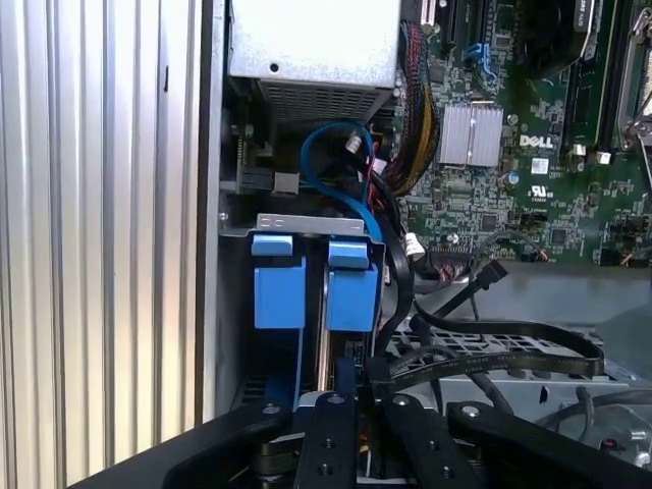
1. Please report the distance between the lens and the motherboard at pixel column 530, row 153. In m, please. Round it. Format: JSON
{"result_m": 0.30}
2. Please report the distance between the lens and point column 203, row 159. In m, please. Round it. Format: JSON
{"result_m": 0.15}
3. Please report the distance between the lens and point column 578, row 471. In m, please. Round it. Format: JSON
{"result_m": 0.08}
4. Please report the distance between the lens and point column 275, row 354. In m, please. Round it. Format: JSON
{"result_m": 0.31}
